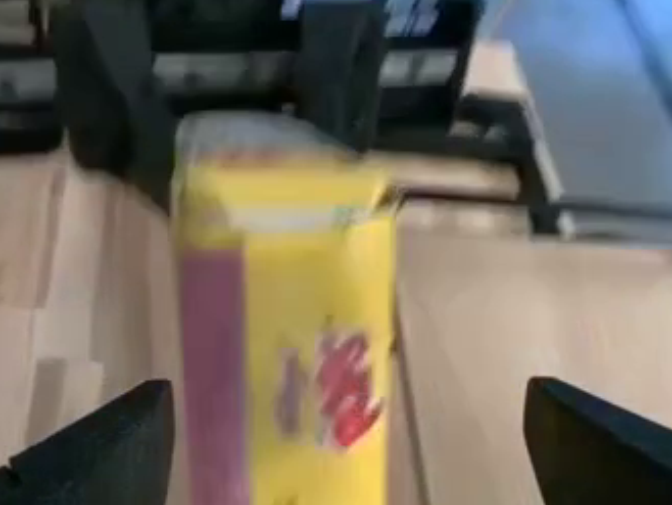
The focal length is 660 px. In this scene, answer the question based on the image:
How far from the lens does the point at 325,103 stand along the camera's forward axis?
19.6cm

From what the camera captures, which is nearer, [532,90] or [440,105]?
[440,105]

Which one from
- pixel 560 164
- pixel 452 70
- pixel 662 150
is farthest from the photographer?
pixel 662 150

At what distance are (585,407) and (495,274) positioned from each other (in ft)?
0.970

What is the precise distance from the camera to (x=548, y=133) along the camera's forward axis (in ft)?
6.937

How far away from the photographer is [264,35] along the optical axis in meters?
0.229

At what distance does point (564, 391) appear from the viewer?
100 millimetres

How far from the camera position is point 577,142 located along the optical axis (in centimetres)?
212.7

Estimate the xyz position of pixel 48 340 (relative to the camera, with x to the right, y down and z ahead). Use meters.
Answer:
(-0.200, 0.061, 0.444)

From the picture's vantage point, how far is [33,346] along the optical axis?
0.439 metres

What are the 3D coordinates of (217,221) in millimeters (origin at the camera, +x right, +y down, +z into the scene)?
(-20, -5, 108)

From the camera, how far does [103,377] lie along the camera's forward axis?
0.439 m

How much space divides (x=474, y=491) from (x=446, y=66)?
0.188 meters

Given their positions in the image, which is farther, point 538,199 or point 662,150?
point 662,150

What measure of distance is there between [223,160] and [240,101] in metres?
0.123

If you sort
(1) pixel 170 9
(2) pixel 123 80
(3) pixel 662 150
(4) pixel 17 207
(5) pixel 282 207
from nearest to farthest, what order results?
(5) pixel 282 207 < (2) pixel 123 80 < (1) pixel 170 9 < (4) pixel 17 207 < (3) pixel 662 150

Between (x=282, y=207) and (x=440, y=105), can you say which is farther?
(x=440, y=105)

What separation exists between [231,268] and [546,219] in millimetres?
534

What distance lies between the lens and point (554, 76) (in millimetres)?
2289

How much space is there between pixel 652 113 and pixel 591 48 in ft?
1.085

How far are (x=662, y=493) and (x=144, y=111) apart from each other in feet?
0.515

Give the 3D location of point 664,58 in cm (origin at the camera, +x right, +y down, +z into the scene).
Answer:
(118.9, -70.1, 252.1)

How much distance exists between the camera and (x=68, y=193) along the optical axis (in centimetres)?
51.7
